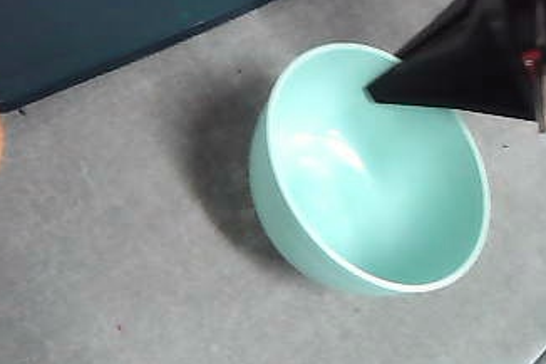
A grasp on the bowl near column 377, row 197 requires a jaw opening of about 4.6 inches.
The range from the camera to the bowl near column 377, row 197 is 15.9 inches.
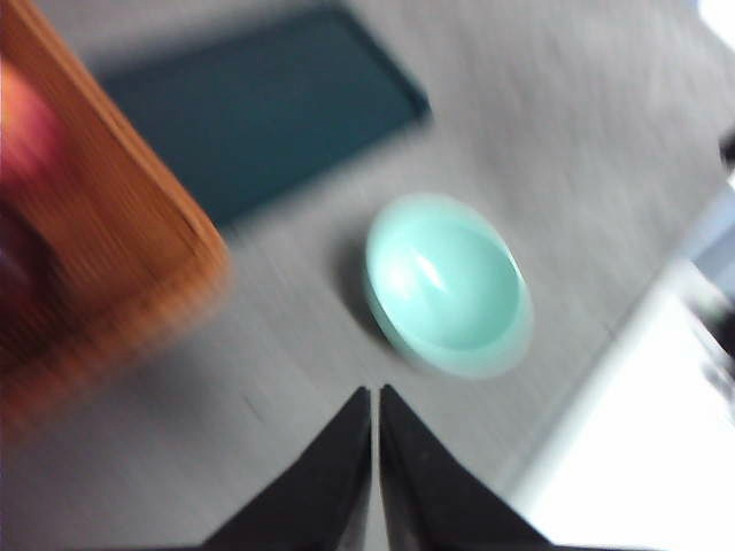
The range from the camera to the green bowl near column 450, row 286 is 16.9 inches.
